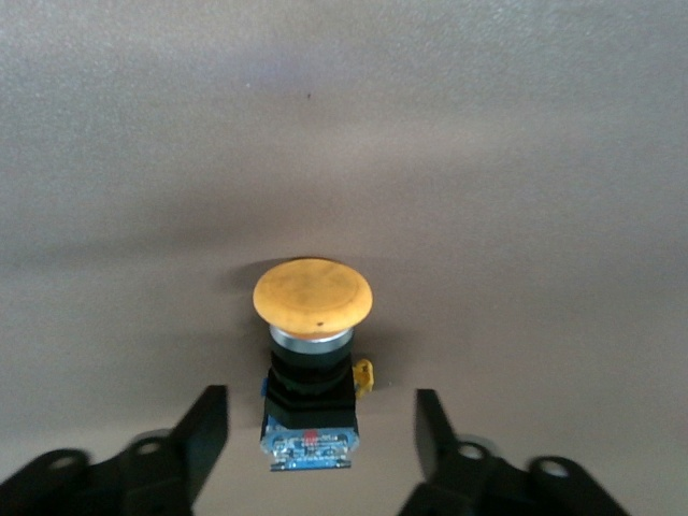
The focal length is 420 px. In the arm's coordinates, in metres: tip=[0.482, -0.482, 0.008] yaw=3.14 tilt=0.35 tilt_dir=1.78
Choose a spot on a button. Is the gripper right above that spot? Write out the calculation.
Button: at (313, 356)
Going straight down, the gripper lands at: (321, 420)
Error right in the image ≈ -0.001 m
Error up in the image ≈ 0.043 m
Image right, in the arm's axes = (cos(yaw), sin(yaw)) = (cos(3.14), sin(3.14)) = (-1.000, 0.002)
Image up, in the arm's axes = (-sin(yaw), cos(yaw)) = (-0.002, -1.000)
Move = error right · image right + error up · image up = -0.001 · (-1.000, 0.002) + 0.043 · (-0.002, -1.000) = (0.001, -0.043) m
New position = tip + move = (0.482, -0.482) + (0.001, -0.043) = (0.483, -0.525) m
Distance to move = √(0.001² + (-0.043)²) = 0.043 m
Lined up (within 0.02 m)? 0.043 ≥ 0.02, so no
